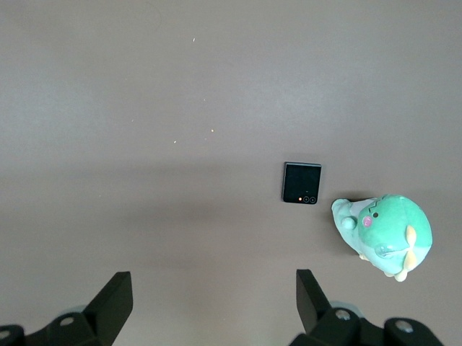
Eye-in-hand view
To center the black phone on the gripper's axis, what sideways and vertical motion is required? I need it in inches. Return JSON. Count left and up as positive.

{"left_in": -6.1, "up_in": 0.3}

If the hand keeps moving straight where it points, how far until the fingertips are level with the plush? I need it in inches. Return JSON.

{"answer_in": 9.6}

Work out how far left or right the plush is from the claw. I need it in inches. Return JSON. Positive means left.

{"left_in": -9.6}

